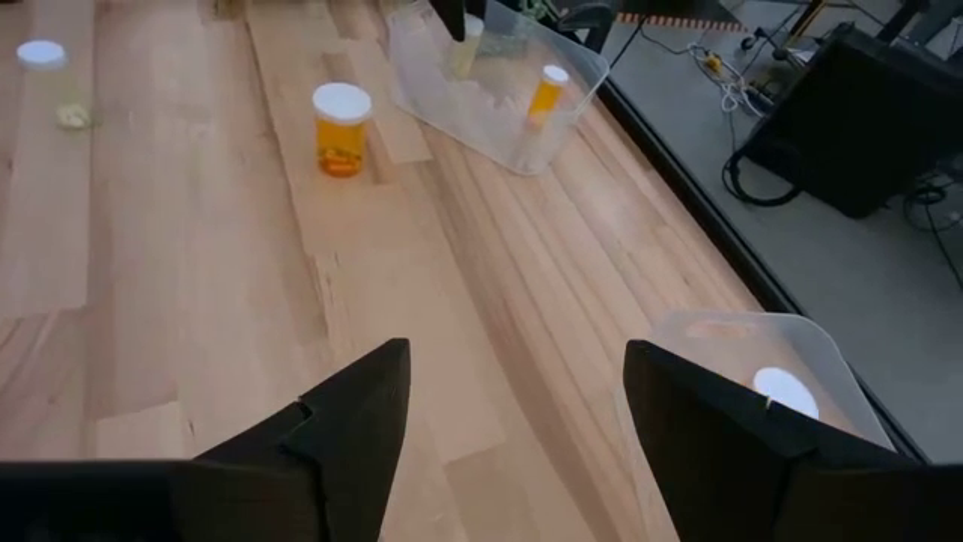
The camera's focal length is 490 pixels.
**Question:** Measured from the camera, what are the coordinates of the small pale bottle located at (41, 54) along x right, y down, z forward? Please use metres.
**Answer:** (-0.357, -0.180, 0.396)

